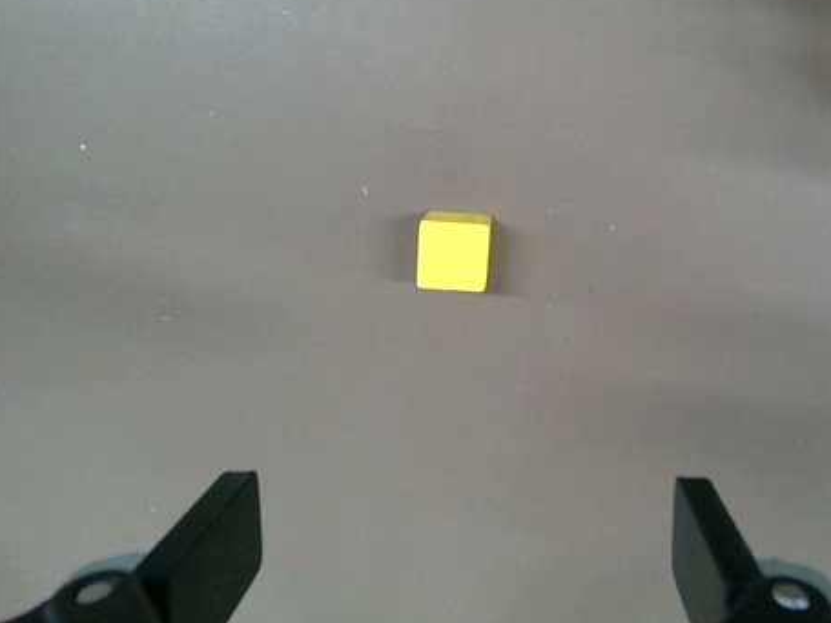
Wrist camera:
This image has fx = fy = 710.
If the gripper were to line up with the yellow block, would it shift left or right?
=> My answer: left.
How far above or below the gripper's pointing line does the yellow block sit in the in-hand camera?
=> A correction of 1.9 cm up.
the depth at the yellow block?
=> 50.0 cm from the camera.
